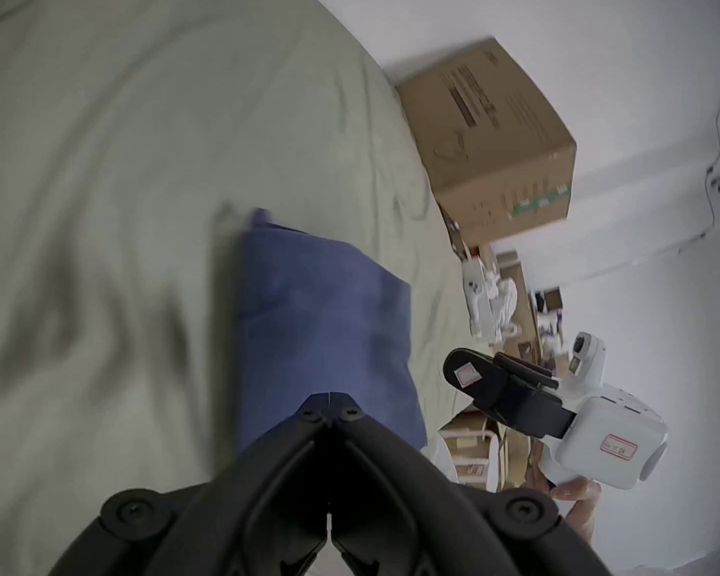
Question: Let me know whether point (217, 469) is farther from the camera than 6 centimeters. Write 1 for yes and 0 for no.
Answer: 1

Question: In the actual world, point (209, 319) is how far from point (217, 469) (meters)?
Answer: 0.093 meters

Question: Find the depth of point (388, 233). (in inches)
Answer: 16.7 inches

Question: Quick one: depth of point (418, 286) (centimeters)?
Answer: 48.1 centimeters

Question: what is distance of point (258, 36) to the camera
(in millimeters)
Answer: 263 millimeters

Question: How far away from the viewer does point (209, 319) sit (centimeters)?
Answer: 15.5 centimeters

